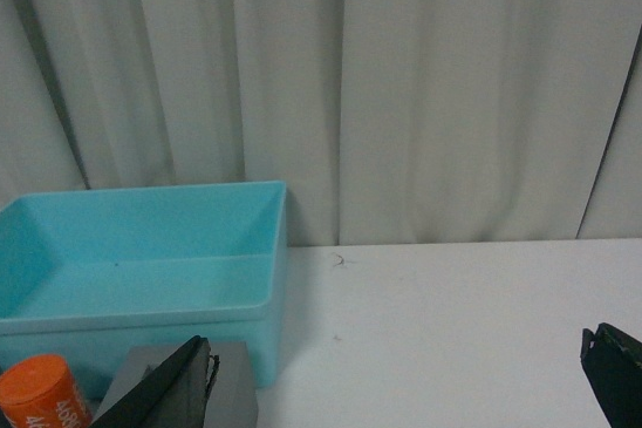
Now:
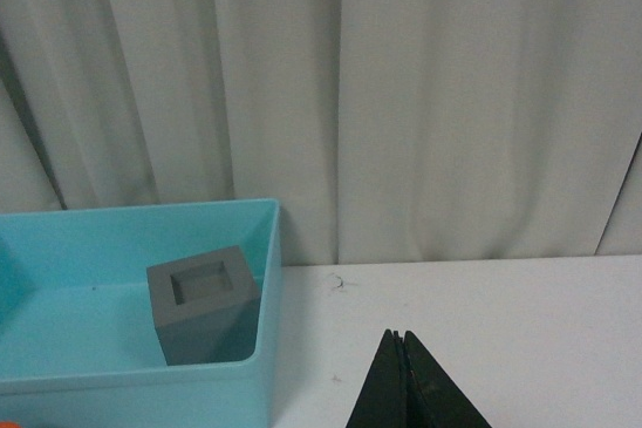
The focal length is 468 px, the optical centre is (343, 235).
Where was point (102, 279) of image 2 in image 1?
[122, 256]
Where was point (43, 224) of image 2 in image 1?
[71, 202]
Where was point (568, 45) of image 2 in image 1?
[545, 43]
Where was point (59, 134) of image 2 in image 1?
[88, 120]
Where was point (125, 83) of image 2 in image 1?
[151, 75]
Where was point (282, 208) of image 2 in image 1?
[289, 190]
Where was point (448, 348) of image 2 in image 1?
[438, 315]
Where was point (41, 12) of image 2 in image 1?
[82, 9]
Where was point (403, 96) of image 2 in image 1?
[398, 87]
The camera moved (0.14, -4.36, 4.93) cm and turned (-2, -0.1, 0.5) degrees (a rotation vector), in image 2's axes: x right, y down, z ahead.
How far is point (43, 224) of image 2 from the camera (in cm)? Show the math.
In image 1: (71, 202)
Lens distortion: small
Without the rotation = (71, 202) rotated by (2, 0.1, -0.5) degrees = (71, 188)
Parallax in y = 188 − 224 = -36 px
Pixels from centre = 188 − 235 = -47 px
Depth = (focal length × move down − pixels from centre × move ahead) ÷ parallax = (468 × (-4.36) − (-47) × 4.93) ÷ (-36) = (-2040.48 − (-231.71)) ÷ (-36) = -1808.77 ÷ (-36) = 50.2 cm
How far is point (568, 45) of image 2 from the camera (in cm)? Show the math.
In image 1: (545, 43)
Lens distortion: small
Without the rotation = (545, 43) rotated by (2, 0.1, -0.5) degrees = (547, 22)
Parallax in y = 22 − 45 = -23 px
Pixels from centre = 22 − 235 = -213 px
Depth = (focal length × move down − pixels from centre × move ahead) ÷ parallax = (468 × (-4.36) − (-213) × 4.93) ÷ (-23) = (-2040.48 − (-1050.09)) ÷ (-23) = -990.39 ÷ (-23) = 43.1 cm
